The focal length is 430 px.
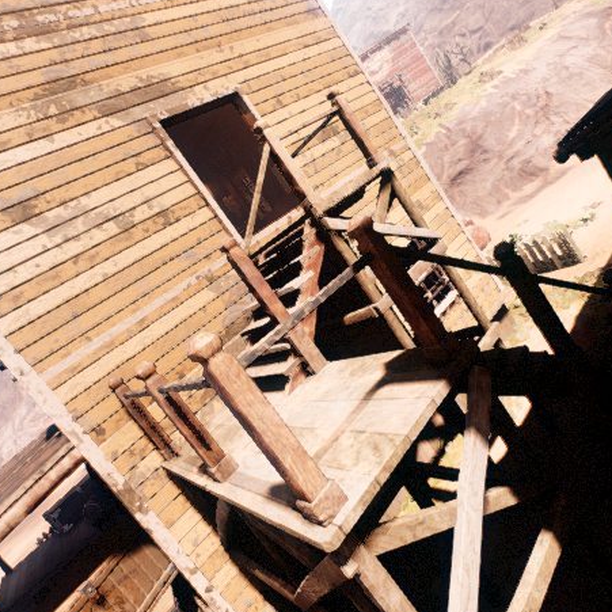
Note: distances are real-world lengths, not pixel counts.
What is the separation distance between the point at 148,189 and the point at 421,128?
23.5 m

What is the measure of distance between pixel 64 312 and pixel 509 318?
8.74m

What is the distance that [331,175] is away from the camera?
7.84 meters

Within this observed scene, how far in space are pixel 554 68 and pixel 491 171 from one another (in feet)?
22.6

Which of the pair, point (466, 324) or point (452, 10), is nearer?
point (466, 324)

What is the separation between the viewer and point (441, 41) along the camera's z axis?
51725 millimetres

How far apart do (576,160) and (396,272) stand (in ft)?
70.0

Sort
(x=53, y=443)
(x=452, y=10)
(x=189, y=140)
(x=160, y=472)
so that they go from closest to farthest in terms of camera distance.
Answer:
(x=160, y=472), (x=53, y=443), (x=189, y=140), (x=452, y=10)

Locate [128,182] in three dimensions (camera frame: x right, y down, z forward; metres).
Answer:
(-2.43, -1.72, 6.05)

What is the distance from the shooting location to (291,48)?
7.97 meters

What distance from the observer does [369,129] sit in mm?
8583

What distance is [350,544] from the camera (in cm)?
237

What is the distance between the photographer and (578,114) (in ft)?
67.7

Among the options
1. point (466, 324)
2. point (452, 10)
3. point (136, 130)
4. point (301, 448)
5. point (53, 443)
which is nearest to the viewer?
point (301, 448)

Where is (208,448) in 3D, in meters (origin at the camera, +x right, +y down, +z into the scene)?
(-0.80, 1.17, 3.71)

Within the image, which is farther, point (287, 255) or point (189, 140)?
point (189, 140)

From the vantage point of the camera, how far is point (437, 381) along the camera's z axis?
285 centimetres

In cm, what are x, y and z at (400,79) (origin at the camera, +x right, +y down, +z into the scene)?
(831, -1965, 3621)

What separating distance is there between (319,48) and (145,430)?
754 cm

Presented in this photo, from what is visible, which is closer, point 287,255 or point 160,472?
point 160,472

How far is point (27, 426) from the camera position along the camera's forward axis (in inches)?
1771

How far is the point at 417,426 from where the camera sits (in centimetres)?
261

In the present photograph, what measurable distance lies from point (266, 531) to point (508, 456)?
15.5 feet
